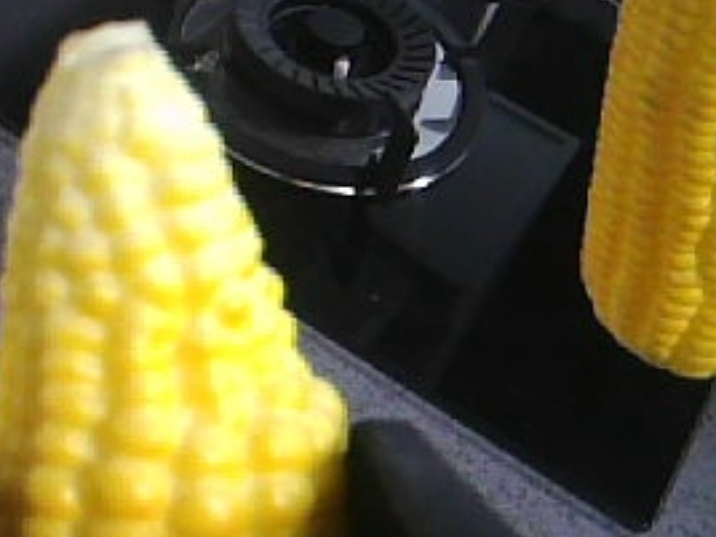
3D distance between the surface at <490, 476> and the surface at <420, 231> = 0.13 m.
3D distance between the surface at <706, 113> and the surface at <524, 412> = 0.35 m.
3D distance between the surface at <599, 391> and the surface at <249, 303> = 0.50 m.
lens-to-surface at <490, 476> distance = 0.54 m.
